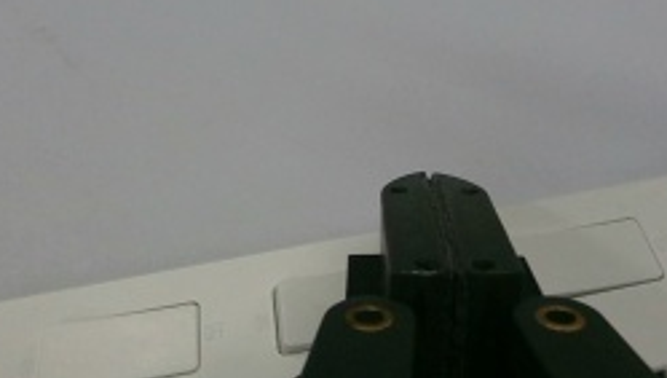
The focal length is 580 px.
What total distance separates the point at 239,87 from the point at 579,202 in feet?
0.35

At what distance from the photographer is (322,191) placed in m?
0.15

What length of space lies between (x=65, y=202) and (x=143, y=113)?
34 millimetres

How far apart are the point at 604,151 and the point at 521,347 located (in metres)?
0.10

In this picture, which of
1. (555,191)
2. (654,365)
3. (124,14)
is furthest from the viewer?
(124,14)

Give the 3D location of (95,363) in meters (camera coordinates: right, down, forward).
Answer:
(-0.043, 0.032, 0.109)

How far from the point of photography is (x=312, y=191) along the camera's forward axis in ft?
0.51

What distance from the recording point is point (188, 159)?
166mm

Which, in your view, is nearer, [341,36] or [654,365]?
[654,365]

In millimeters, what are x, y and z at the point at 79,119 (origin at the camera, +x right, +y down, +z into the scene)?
(-75, -21, 179)

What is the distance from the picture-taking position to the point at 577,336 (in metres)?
0.06

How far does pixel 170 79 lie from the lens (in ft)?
0.61

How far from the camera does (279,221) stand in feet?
0.49

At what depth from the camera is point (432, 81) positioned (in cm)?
17.2

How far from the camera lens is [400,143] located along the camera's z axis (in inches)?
6.31

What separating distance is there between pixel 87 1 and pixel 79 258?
106 millimetres

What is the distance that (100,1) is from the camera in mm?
211

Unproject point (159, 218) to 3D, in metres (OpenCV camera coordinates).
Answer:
(-0.045, 0.008, 0.155)

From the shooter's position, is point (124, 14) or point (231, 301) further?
point (124, 14)

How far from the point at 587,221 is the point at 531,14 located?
0.312ft

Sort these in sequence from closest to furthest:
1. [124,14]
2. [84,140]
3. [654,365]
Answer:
[654,365] → [84,140] → [124,14]

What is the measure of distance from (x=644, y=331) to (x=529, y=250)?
0.02m
